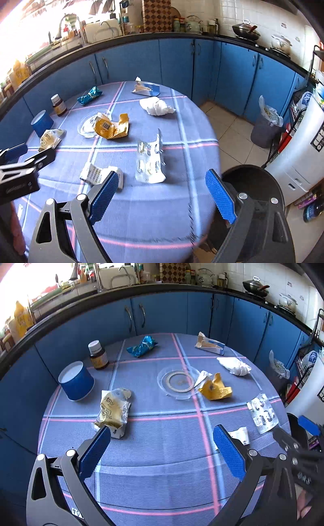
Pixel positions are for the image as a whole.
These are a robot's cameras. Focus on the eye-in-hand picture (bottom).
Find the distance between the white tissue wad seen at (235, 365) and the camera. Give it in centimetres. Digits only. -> 24.4
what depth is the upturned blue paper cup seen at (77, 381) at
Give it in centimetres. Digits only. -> 21.2
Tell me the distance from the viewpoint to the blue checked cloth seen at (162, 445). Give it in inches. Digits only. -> 6.7
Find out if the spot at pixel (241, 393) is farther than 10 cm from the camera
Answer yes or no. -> yes
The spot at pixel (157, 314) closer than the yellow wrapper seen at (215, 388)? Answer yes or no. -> no
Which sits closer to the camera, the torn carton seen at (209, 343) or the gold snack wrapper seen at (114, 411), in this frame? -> gold snack wrapper
